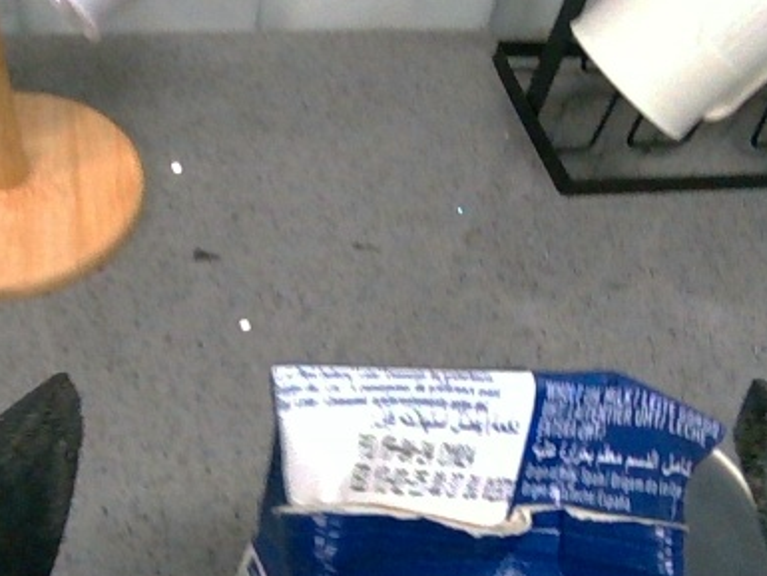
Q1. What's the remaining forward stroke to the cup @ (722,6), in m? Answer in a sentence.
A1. Depth-wise, along the approach, the cup @ (722,6) lies in front of the fingers by 0.297 m.

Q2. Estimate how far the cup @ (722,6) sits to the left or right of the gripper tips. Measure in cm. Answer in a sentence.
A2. Seen from the wrist camera, the cup @ (722,6) is offset from the fingertips by 17.2 cm right.

